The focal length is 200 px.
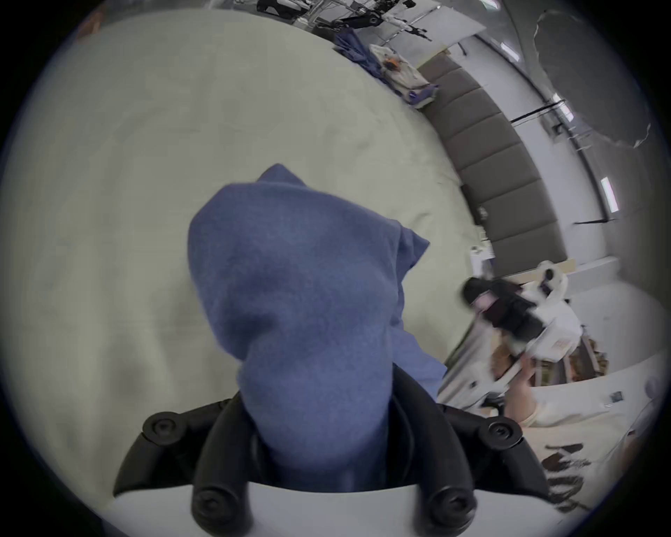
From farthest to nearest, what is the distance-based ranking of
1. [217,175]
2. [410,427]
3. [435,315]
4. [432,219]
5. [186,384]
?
[432,219] > [435,315] > [217,175] > [186,384] > [410,427]

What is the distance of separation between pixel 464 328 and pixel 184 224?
489 millimetres

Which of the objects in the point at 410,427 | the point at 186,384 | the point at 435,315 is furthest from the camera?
the point at 435,315

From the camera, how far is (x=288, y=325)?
6.3 cm

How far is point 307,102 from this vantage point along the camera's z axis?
234 millimetres

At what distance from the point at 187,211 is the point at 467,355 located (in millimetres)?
598

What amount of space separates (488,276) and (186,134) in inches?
34.15

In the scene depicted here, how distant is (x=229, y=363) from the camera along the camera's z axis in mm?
119

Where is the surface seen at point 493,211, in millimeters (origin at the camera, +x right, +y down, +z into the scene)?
(628, -230, 604)

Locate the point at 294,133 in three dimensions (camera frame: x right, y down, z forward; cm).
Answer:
(-5.1, -16.7, 20.3)

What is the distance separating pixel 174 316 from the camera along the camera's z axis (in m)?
0.104

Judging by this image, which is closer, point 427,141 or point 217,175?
point 217,175

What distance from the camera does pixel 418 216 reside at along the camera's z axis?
0.333 meters

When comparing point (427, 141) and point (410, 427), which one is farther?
point (427, 141)

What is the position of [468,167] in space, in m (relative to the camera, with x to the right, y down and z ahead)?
(0.552, -0.423, 0.636)

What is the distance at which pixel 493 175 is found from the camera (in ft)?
1.846

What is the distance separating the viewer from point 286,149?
0.190 meters

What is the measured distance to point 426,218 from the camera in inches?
13.94

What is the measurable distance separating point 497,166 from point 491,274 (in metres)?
0.438

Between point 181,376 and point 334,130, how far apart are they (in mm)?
340

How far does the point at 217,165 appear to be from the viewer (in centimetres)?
14.1

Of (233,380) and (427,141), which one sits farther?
(427,141)

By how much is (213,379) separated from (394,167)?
0.398 m
